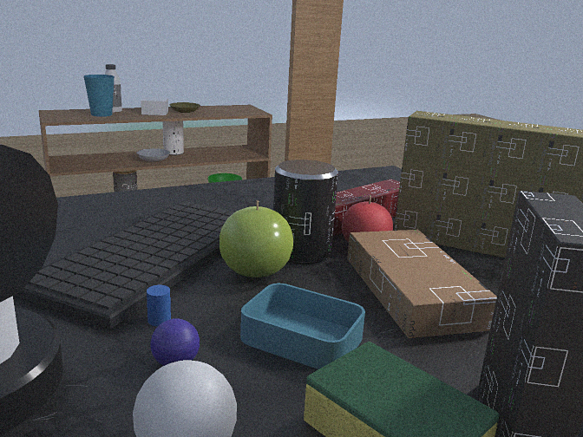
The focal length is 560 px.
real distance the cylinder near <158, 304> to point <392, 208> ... 41.9 centimeters
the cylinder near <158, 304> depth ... 51.3 centimeters
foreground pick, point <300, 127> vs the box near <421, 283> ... the box near <421, 283>
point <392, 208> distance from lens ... 82.0 centimeters
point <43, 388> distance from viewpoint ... 40.6 centimeters
